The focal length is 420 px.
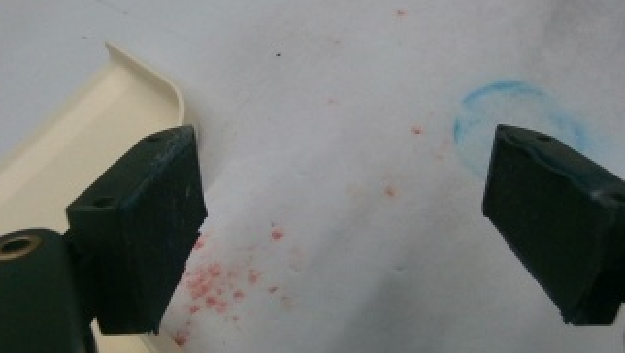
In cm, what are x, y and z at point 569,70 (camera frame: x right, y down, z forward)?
(10.3, -4.2, 16.6)

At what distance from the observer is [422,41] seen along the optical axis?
0.634 feet

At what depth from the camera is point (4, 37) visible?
29.0cm

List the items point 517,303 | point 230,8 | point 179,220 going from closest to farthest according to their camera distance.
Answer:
point 179,220 → point 517,303 → point 230,8

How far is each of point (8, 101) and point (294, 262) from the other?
0.695 feet

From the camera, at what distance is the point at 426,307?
13.5 cm

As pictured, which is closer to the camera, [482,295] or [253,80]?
[482,295]

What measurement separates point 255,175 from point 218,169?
1.8cm

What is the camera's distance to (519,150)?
0.094 metres

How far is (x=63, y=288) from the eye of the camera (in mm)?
64

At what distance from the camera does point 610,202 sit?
0.071m

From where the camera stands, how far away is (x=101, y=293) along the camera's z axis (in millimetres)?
79

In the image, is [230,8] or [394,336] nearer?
[394,336]

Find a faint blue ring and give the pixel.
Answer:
[519,117]

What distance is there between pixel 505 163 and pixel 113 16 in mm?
262

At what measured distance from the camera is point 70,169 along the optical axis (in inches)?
8.15

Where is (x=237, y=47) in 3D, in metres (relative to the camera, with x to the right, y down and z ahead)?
(-0.039, -0.068, 0.224)

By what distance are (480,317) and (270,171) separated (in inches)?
3.80
